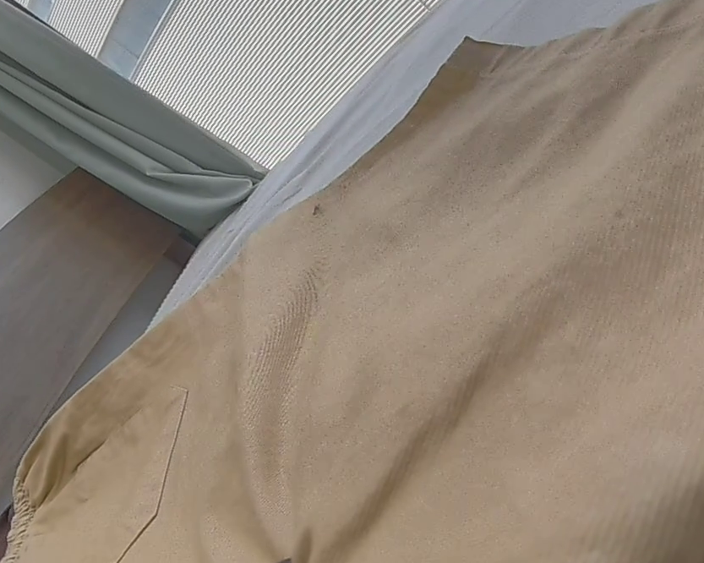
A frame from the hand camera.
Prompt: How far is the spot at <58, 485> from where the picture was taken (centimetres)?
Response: 26 centimetres

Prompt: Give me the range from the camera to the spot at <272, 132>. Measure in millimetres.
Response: 1193 millimetres

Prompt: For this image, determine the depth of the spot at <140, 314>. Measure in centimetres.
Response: 109 centimetres

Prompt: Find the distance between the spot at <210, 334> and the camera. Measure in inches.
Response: 9 inches

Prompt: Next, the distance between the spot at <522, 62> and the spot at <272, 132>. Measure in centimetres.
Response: 111 centimetres

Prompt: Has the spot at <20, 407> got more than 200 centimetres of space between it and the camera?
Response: no

